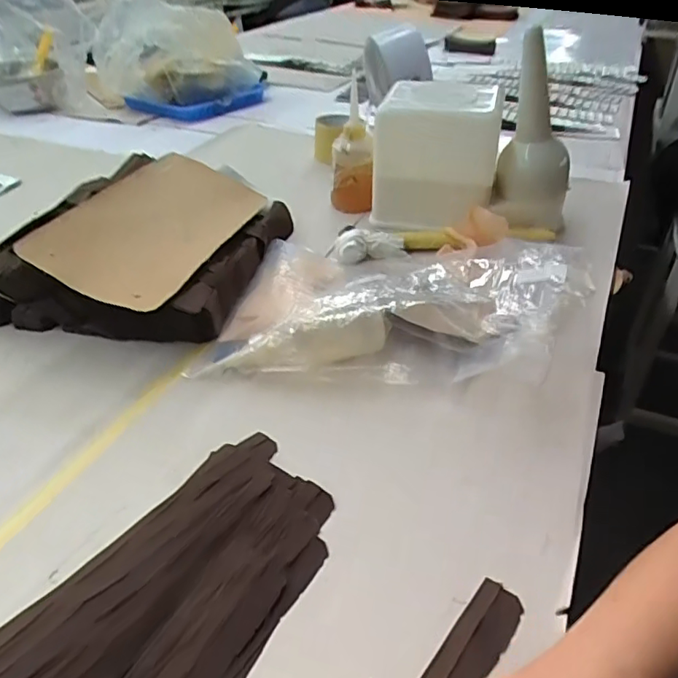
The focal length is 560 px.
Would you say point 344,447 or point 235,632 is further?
point 344,447

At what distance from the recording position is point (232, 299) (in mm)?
617

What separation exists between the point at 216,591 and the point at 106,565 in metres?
0.08

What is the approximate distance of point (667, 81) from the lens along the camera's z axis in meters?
1.58

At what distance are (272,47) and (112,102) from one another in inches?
53.18

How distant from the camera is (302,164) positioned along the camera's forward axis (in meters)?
1.00

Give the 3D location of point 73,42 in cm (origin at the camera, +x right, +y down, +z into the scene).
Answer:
(-57.2, -63.9, 121.2)

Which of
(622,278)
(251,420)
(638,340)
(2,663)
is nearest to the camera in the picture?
(2,663)

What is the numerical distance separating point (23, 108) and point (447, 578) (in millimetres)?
1352

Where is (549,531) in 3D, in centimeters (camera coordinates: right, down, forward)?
(14.3, 13.0, 38.1)

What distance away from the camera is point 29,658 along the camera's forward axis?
31.1 cm

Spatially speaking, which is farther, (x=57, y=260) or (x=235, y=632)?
(x=57, y=260)

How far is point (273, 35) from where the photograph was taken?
226.3cm

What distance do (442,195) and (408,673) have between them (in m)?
0.56

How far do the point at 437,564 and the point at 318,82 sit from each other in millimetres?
1420

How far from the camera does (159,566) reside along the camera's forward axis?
0.35m

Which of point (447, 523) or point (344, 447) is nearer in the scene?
point (447, 523)

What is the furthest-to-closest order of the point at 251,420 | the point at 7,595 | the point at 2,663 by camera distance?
the point at 251,420 → the point at 7,595 → the point at 2,663

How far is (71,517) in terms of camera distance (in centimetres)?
40.7

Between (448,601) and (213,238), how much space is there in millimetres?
444

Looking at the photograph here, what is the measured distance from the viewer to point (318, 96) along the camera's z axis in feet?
5.18

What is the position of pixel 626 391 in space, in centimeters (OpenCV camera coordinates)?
(80.0, 14.5, 156.4)

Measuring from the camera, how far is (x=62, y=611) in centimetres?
33.4
